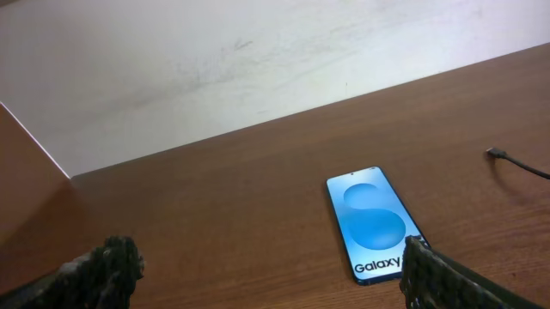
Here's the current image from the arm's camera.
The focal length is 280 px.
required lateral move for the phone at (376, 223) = Right.
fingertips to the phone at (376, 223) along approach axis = 0.165 meters.
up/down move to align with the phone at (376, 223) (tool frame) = Down 0.125 meters.
